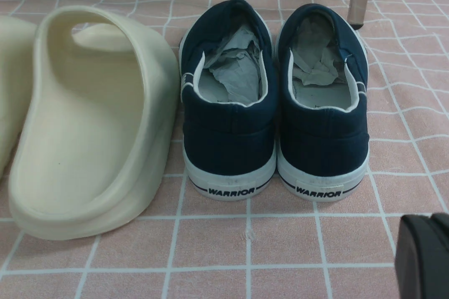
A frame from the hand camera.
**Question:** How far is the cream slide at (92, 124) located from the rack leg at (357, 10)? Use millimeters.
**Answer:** 357 mm.

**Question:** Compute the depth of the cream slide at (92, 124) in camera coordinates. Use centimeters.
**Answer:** 30.5 cm.

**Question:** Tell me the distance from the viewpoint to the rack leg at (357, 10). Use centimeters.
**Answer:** 49.3 cm.

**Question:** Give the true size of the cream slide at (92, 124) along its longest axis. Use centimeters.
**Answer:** 16.6 cm.

